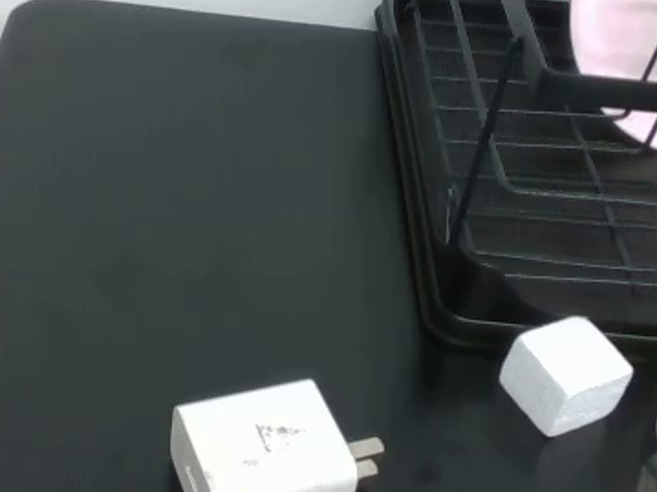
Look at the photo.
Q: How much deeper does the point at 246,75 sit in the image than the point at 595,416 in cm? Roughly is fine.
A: 18 centimeters
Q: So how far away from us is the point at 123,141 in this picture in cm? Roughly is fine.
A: 57 centimeters
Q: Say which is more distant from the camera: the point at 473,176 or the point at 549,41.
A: The point at 549,41
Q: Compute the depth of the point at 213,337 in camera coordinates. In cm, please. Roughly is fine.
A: 47 centimeters
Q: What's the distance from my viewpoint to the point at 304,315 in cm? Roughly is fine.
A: 49 centimeters
